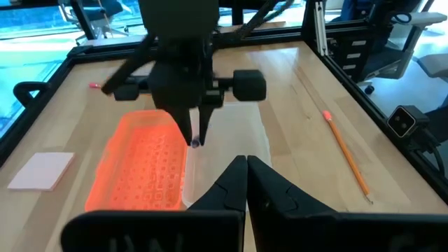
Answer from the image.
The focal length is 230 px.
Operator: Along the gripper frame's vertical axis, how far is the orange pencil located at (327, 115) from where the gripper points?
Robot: Down: 0.079 meters
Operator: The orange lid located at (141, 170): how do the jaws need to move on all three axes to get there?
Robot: Left: 0.157 meters, down: 0.145 meters and forward: 0.243 meters
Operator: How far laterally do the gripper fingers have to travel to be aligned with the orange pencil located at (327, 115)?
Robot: Right: 0.197 meters
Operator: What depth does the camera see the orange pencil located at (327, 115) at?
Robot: About 0.464 meters
